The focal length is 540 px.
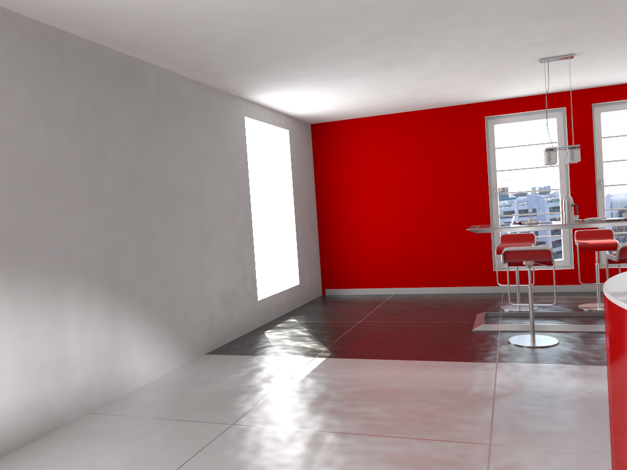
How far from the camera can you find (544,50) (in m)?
4.98

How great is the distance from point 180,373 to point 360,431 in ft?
6.56

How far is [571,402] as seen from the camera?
130 inches

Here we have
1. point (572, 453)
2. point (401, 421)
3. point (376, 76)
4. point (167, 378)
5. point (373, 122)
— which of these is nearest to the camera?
point (572, 453)

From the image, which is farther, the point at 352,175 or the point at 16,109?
the point at 352,175

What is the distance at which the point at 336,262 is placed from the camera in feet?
26.9

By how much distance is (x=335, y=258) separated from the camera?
8180 millimetres

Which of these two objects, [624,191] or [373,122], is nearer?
[624,191]

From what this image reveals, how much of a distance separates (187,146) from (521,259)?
313 centimetres

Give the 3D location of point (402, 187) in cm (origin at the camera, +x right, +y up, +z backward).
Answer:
(128, 68, -778)

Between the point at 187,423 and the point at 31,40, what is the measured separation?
259 centimetres

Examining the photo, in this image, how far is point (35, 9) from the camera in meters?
3.29

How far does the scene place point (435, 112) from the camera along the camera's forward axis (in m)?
7.56

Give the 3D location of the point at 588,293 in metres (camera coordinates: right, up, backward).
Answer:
(3.50, -0.74, -6.91)

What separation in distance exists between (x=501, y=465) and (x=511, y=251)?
237 cm

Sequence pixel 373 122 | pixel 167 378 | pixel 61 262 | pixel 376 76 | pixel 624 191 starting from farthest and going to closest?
pixel 373 122
pixel 624 191
pixel 376 76
pixel 167 378
pixel 61 262

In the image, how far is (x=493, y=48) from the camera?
15.7 feet

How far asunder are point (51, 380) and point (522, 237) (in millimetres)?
5134

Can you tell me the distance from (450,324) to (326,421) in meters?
2.75

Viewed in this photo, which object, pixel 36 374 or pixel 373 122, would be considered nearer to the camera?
pixel 36 374

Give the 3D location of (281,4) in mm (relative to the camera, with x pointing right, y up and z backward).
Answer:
(-206, 1475, -3473)

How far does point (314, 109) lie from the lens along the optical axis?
7.08 m

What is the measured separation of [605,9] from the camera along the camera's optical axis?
3986mm
